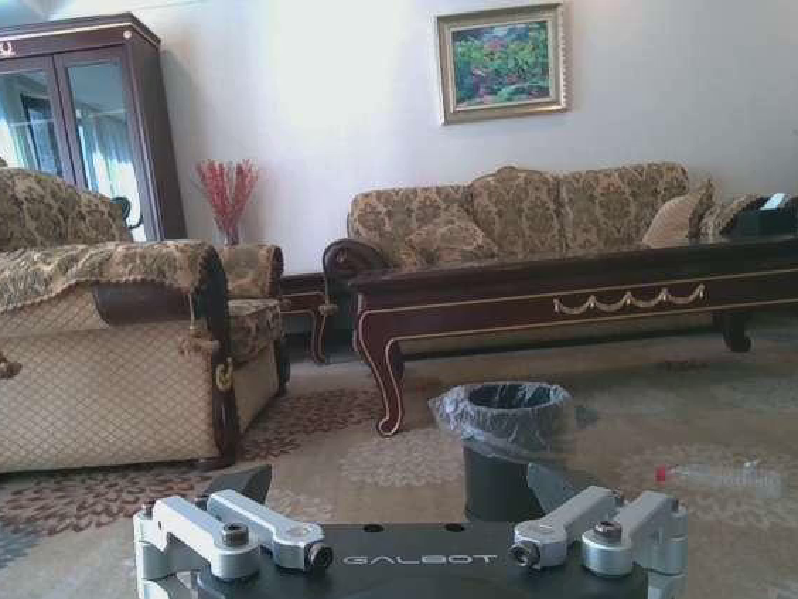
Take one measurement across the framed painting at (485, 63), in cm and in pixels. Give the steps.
Actual size: about 78.7 cm
Edges: (440, 69), (565, 55)
Size in pixels = sqrt((565 - 440)^2 + (69 - 55)^2) = 126 px
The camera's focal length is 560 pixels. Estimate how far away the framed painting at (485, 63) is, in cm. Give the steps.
Distance = focal length * actual size / size in pixels = 560 * 78.7 / 126 = 349.8 cm
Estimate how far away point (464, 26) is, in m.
3.491
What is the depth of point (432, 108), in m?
3.594
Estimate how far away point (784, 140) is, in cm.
354.4
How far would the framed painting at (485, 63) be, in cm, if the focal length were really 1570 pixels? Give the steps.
Distance = focal length * actual size / size in pixels = 1570 * 78.7 / 126 = 980.6 cm
